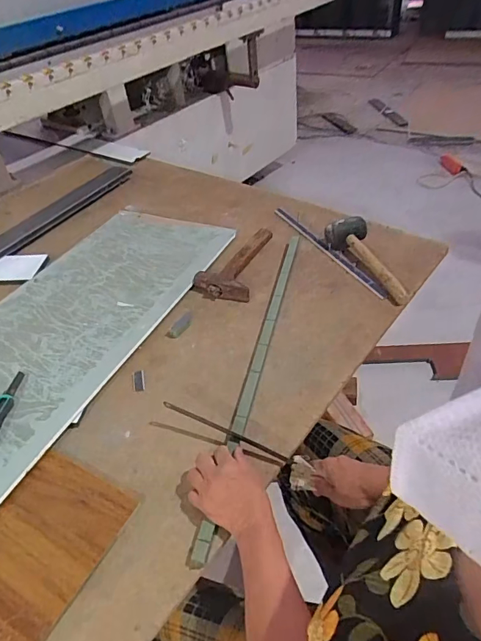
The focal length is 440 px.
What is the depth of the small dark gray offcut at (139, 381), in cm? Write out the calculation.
Edges: (137, 370), (139, 392)
Physical span ≈ 3.8 cm
Span in pixels = √((139 − 137)² + (392 − 370)²) = 22 px
Depth = focal length × physical span / span in pixels = 440 × 3.8 / 22 = 76.0 cm
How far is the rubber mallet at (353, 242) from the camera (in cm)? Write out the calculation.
Edges: (326, 226), (409, 299)
Physical span ≈ 22.9 cm
Span in pixels = √((409 − 326)² + (299 − 226)²) = 111 px
Depth = focal length × physical span / span in pixels = 440 × 22.9 / 111 = 90.8 cm
